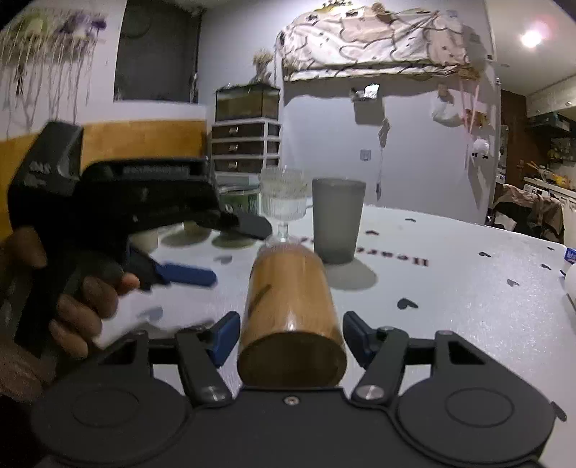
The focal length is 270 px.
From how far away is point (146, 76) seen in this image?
1.09m

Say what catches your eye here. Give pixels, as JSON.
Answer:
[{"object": "bamboo-brown cup", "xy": [290, 310]}]

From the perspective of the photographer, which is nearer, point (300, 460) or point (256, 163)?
point (300, 460)

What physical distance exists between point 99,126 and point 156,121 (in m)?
0.37

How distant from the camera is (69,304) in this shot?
0.10 metres

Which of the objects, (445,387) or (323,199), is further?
(323,199)

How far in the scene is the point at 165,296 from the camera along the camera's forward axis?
280 mm

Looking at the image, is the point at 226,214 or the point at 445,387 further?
the point at 226,214

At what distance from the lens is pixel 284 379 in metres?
0.11

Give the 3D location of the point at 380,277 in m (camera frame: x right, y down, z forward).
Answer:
(0.113, 0.035, 0.337)

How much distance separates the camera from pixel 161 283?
0.21m

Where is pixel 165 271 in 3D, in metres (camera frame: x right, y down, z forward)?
(-0.114, 0.019, 0.217)

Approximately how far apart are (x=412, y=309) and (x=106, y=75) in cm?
145.7

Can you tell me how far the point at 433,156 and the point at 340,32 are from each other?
782mm

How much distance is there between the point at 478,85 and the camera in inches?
32.82

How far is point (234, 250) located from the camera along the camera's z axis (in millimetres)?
409

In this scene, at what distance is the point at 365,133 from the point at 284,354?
129.3cm

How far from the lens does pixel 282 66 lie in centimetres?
120.5
